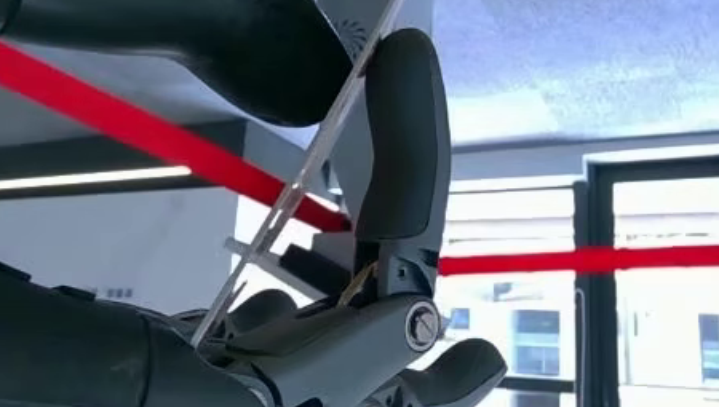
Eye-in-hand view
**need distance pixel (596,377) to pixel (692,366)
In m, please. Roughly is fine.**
0.43 m

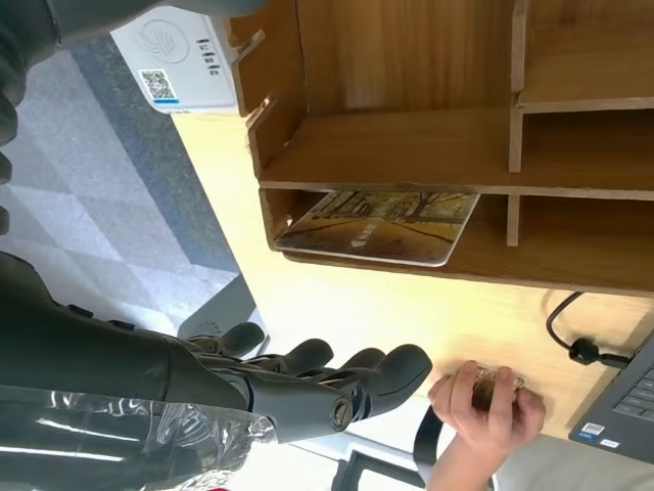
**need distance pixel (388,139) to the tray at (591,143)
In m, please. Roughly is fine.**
0.07 m

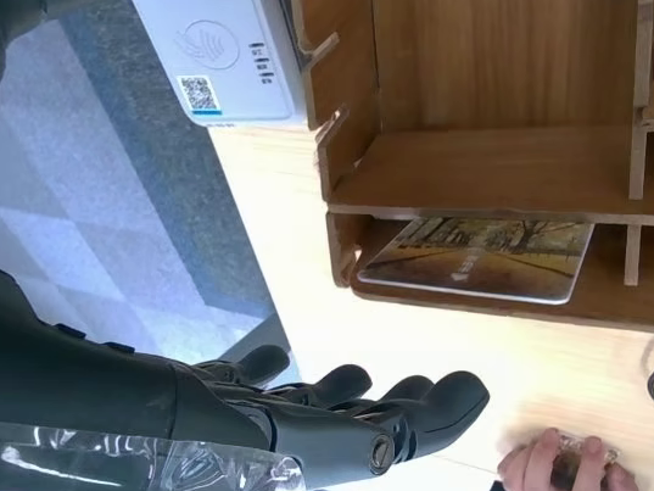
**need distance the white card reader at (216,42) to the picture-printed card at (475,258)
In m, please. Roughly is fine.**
0.21 m

